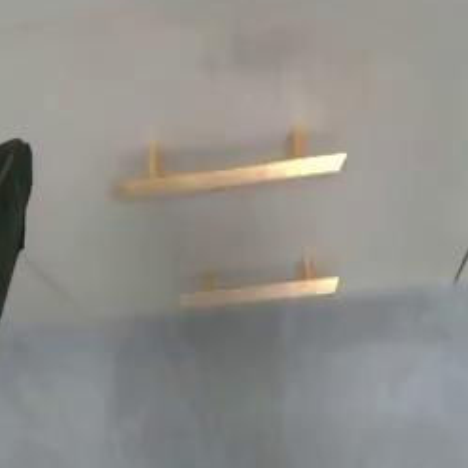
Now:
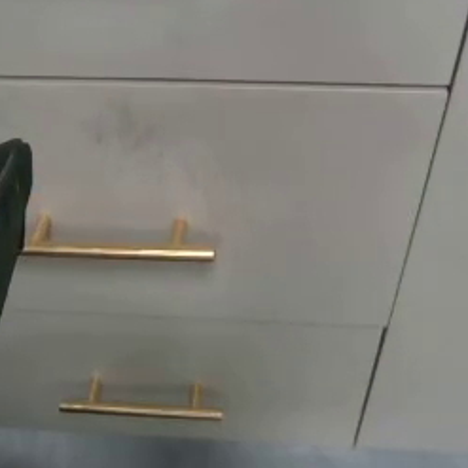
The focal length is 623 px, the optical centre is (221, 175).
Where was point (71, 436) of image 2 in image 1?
[183, 326]
